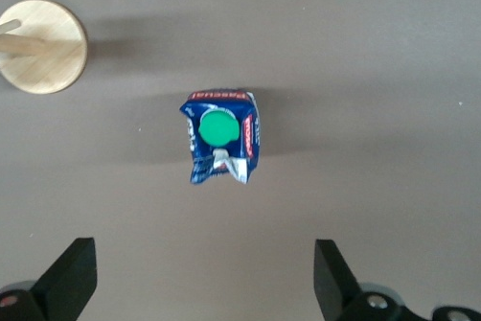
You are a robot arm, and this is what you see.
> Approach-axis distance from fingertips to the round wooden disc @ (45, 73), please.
34.5 centimeters
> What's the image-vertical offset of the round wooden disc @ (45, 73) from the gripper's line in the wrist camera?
9.7 centimeters up
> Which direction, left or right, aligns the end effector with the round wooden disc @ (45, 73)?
left
